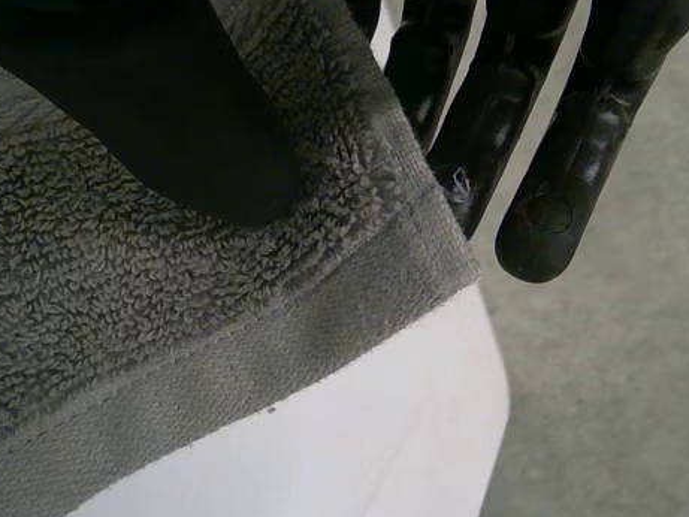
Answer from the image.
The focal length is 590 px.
What's the camera depth reading for the point at (540, 323)? A rough figure will do. Spell it out.
Answer:
sixty-two centimetres
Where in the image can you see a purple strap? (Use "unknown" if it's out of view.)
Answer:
unknown
Point to the floor. (Use "unknown" if it's out of view.)
Answer:
(674, 407)
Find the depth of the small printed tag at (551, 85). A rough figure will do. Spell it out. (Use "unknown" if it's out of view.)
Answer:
unknown
